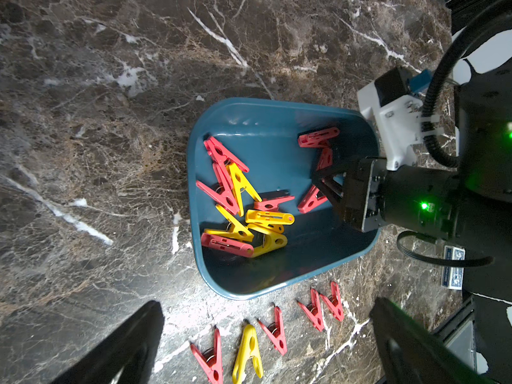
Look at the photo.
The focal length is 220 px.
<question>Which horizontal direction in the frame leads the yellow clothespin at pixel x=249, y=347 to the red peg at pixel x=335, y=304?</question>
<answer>right</answer>
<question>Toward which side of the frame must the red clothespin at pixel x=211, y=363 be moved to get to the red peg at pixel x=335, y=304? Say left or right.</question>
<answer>right</answer>
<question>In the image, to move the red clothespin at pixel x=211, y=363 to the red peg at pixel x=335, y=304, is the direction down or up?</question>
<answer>up</answer>
